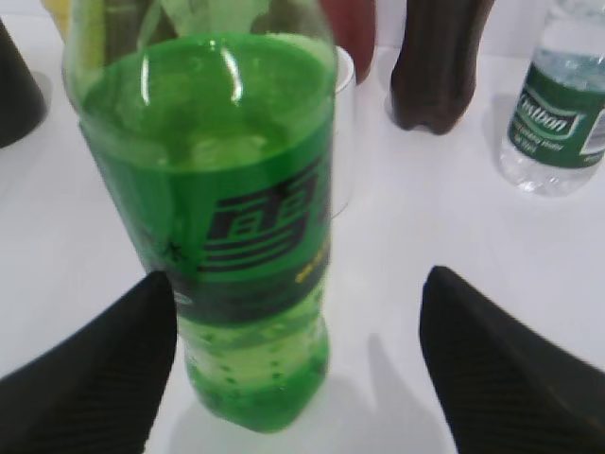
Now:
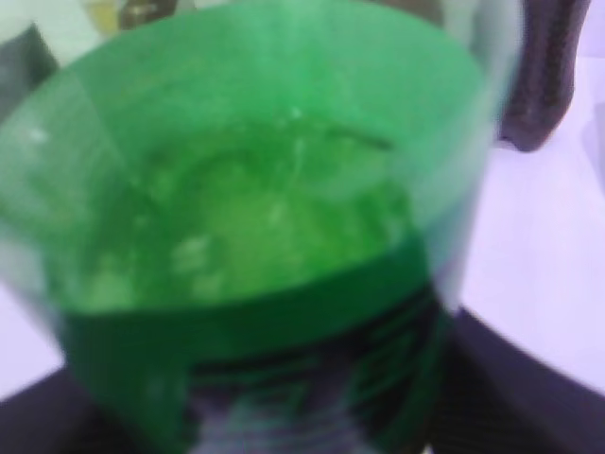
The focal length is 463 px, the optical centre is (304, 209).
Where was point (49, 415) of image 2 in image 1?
on the gripper
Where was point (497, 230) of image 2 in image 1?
[418, 198]
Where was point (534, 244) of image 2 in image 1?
[445, 209]
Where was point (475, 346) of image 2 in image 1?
on the gripper
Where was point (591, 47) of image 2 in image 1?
[489, 46]
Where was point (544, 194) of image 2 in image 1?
[452, 169]
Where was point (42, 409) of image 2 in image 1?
on the gripper
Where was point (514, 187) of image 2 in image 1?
[430, 164]
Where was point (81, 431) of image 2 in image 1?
on the gripper
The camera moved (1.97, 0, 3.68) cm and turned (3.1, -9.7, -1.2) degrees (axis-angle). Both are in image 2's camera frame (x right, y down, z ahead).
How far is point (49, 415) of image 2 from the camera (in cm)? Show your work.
Same point in image 1: it moves with the camera, so can't triangulate
Estimated depth ~ 6.3 cm
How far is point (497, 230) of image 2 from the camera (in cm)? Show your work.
Same point in image 1: (418, 198)
Lens distortion: small
With the camera's turn undone = (418, 198) rotated by (-3.1, 9.7, 1.2) degrees = (506, 227)
Shift in x = 506 - 497 = 9 px, too small to triangulate
Estimated depth ~ 20.2 cm
